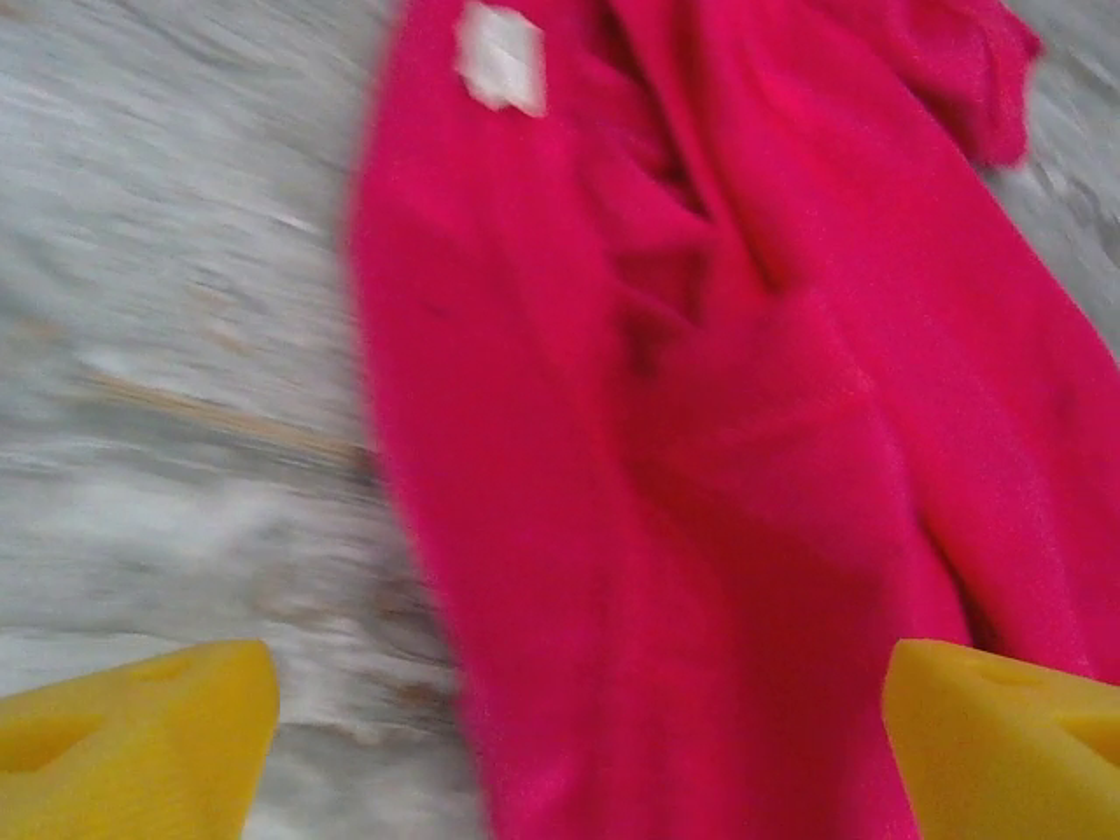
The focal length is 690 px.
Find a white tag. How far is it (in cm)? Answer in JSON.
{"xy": [503, 58], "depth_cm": 17.0}
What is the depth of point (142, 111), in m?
0.14
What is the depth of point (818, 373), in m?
0.14
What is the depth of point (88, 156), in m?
0.14
